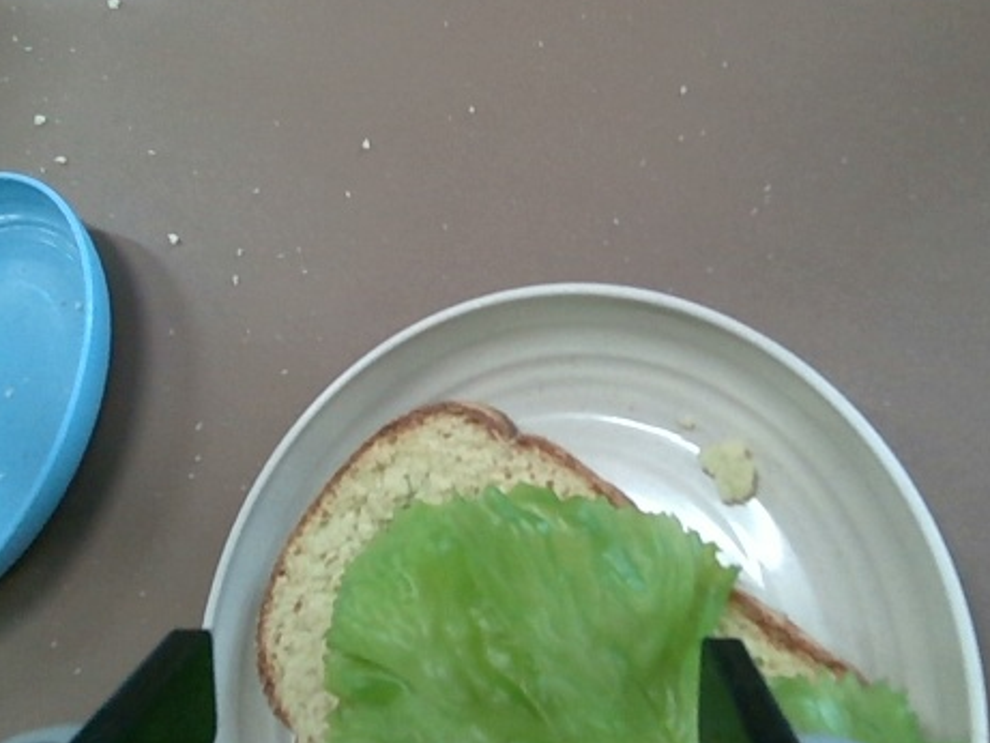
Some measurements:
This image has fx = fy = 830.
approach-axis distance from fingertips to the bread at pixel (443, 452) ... 7.3 cm
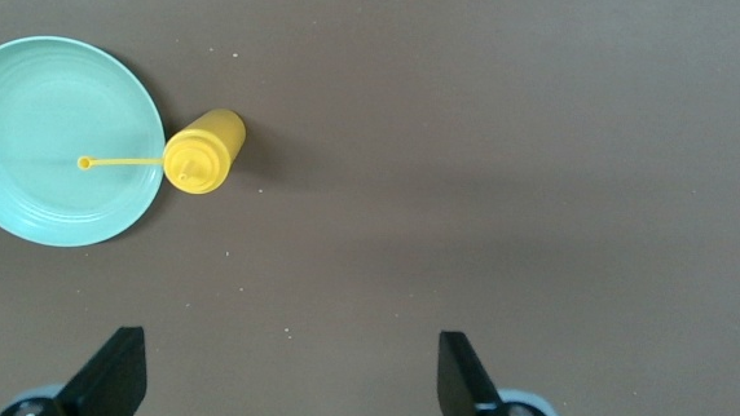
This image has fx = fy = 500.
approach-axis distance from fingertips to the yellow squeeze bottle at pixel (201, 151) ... 18.5 cm
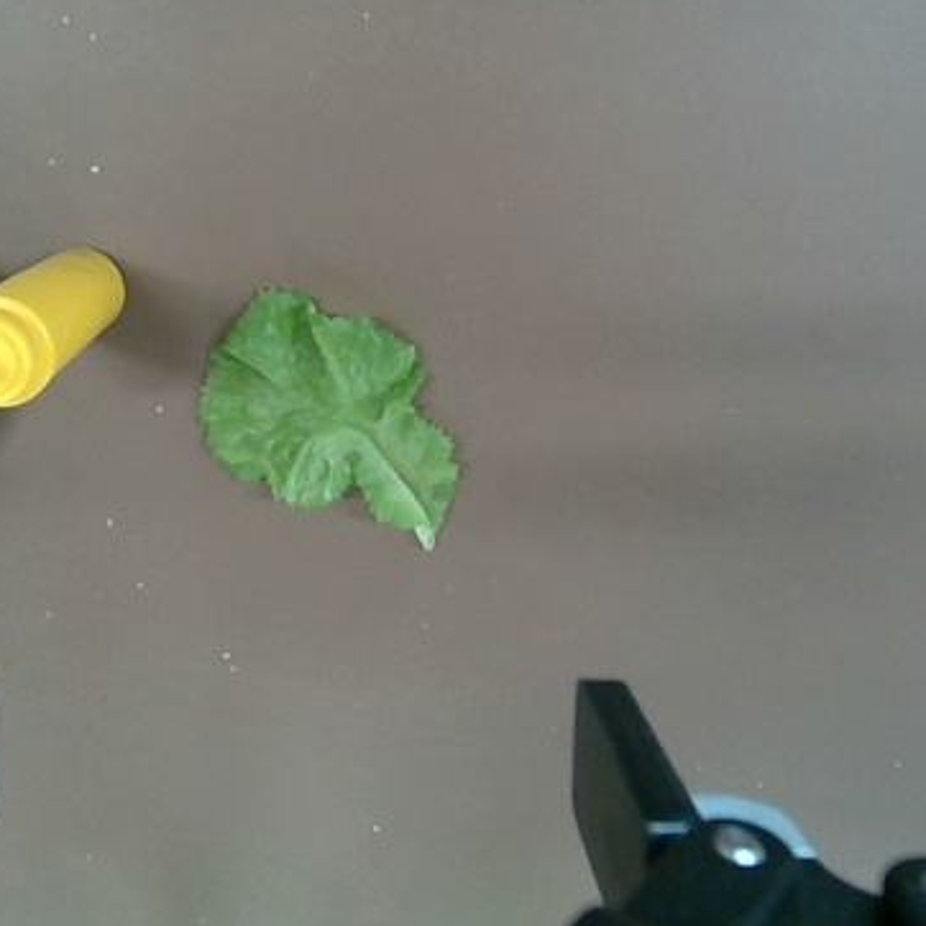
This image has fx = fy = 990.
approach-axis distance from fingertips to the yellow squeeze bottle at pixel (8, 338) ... 23.8 cm
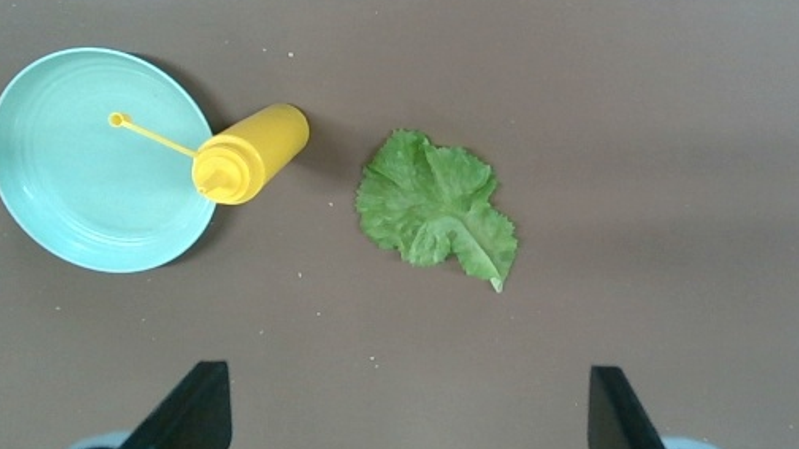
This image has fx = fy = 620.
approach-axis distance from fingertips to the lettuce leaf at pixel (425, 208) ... 38.0 cm
